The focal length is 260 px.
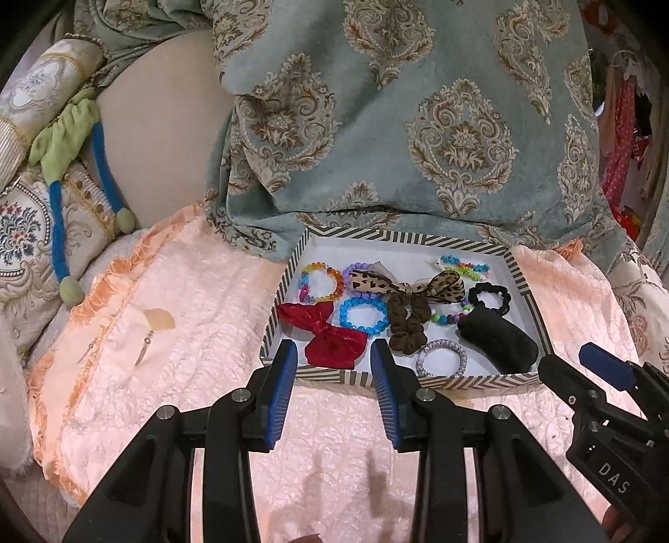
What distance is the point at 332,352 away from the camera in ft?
0.777

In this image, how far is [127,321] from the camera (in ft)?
0.970

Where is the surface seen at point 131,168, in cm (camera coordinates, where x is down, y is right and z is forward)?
(-29.8, -54.7, 47.8)

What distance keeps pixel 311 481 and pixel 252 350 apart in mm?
156

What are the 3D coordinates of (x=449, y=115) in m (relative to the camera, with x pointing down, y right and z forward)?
(-0.280, 0.194, 0.339)

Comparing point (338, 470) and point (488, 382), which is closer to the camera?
point (338, 470)

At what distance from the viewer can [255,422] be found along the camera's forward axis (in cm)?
6.7

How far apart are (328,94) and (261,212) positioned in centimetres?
24.4

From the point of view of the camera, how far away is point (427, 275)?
35.1 centimetres

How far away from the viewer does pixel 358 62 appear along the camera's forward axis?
0.987ft

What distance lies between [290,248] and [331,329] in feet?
0.578

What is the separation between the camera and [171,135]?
0.431 metres

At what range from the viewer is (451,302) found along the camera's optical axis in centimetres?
29.8

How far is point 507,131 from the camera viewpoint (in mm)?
324

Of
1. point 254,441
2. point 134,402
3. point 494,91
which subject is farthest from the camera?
point 494,91

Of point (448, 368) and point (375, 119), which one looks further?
point (375, 119)

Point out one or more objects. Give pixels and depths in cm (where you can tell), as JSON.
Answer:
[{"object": "teal damask cushion", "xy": [418, 117], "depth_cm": 34.6}, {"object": "embroidered pillow", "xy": [29, 234]}, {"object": "black roll", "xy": [498, 341], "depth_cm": 23.9}, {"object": "blue bead bracelet", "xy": [363, 314]}, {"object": "brown scrunchie", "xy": [406, 326], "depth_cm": 27.0}, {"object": "leopard bow", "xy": [408, 286], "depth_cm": 30.7}]

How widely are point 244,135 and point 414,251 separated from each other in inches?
12.66
